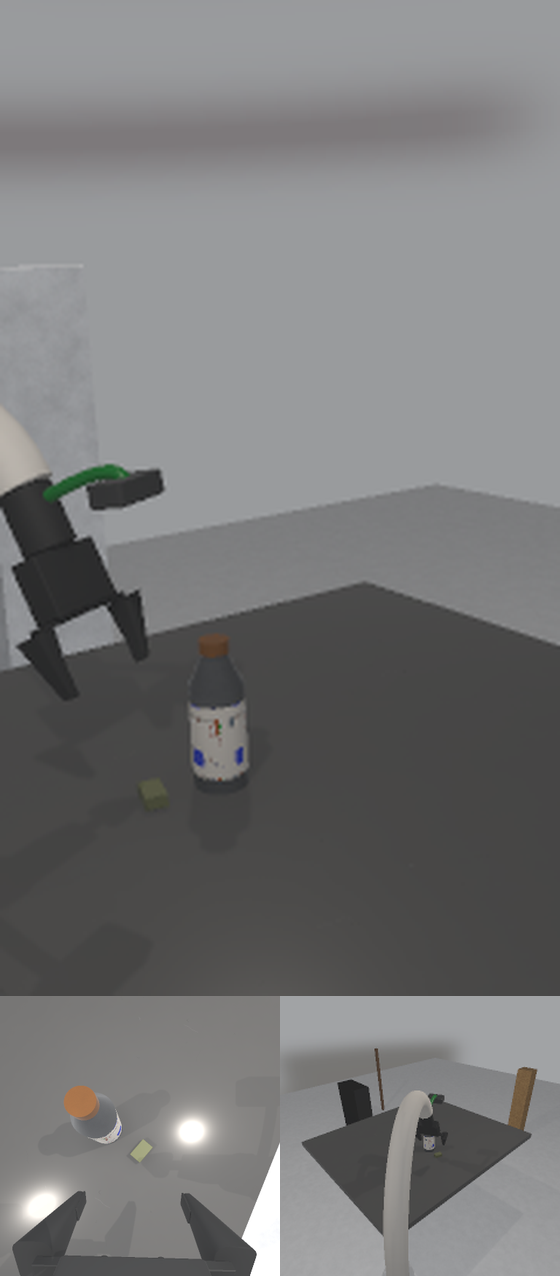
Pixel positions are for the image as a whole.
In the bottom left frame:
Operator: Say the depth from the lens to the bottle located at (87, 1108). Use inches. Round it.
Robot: I'd say 6 in.
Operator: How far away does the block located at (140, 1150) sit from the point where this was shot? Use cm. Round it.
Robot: I'd say 27 cm.
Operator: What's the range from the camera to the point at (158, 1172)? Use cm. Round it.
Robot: Its depth is about 28 cm.
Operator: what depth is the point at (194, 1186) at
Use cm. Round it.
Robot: Somewhere near 28 cm.
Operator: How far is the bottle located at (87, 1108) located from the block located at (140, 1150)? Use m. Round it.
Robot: 0.15 m or so.
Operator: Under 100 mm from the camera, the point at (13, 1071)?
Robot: no
